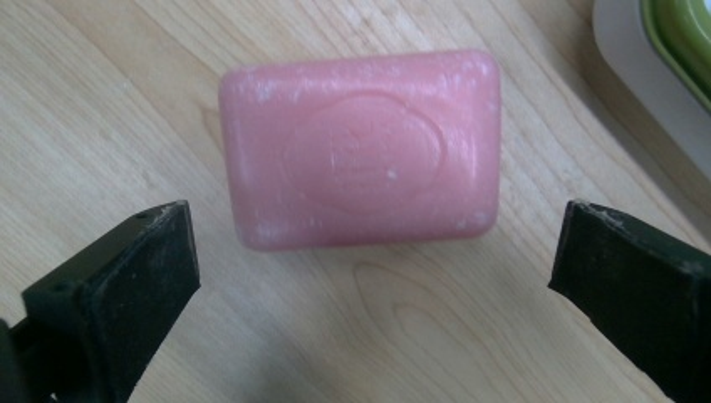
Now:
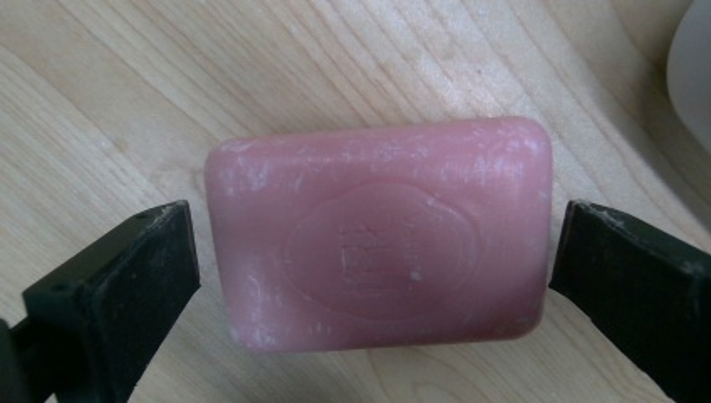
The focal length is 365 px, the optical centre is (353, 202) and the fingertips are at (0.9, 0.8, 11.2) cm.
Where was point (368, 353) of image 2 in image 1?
[353, 275]
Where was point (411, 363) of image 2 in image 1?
[391, 285]
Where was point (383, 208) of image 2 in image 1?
[364, 113]
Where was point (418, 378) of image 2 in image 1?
[397, 299]
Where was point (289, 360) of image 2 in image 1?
[283, 283]
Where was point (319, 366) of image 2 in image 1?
[310, 289]
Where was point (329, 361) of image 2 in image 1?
[319, 284]
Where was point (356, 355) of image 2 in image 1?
[343, 277]
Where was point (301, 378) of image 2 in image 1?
[294, 301]
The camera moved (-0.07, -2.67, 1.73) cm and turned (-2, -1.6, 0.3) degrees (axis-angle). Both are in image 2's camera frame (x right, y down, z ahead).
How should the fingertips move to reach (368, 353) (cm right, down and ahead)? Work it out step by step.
Match in image 1: (353, 275)
Lens distortion: small
Without the rotation = (353, 275) rotated by (2, 1.6, -0.3) degrees = (364, 262)
Disparity in y = 262 − 353 = -91 px
Pixels from centre = 262 − 202 = 60 px
Depth = (focal length × move down − pixels from centre × move ahead) ÷ disparity = (365 × (-2.67) − 60 × 1.73) ÷ (-91) = (-974.55 − 103.8) ÷ (-91) = -1078.35 ÷ (-91) = 11.8 cm
Right of the camera = (x − centre x) × depth ÷ focal length = (368 − 353) × 11.8 ÷ 365 = 0.5 cm
Down from the camera = (y − centre y) × depth ÷ focal length = (353 − 202) × 11.8 ÷ 365 = 4.9 cm
Offset = (right, down, depth) − fingertips = (0.5, 4.9, 11.8) − (0.9, 0.8, 11.2) = (-0.4, 4.1, 0.6) cm
If I closed now, would that point be between the fingertips? no
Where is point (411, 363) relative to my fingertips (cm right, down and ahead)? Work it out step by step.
Match in image 1: (391, 285)
Lens distortion: small
Without the rotation = (391, 285) rotated by (2, 1.6, -0.3) degrees = (401, 272)
Disparity in y = 272 − 363 = -91 px
Pixels from centre = 272 − 202 = 70 px
Depth = (focal length × move down − pixels from centre × move ahead) ÷ disparity = (365 × (-2.67) − 70 × 1.73) ÷ (-91) = (-974.55 − 121.1) ÷ (-91) = -1095.65 ÷ (-91) = 12.0 cm
Right of the camera = (x − centre x) × depth ÷ focal length = (411 − 353) × 12.0 ÷ 365 = 1.9 cm
Down from the camera = (y − centre y) × depth ÷ focal length = (363 − 202) × 12.0 ÷ 365 = 5.3 cm
Offset = (right, down, depth) − fingertips = (1.9, 5.3, 12.0) − (0.9, 0.8, 11.2) = (1.0, 4.5, 0.8) cm
If I closed now, would that point be between the fingertips? no
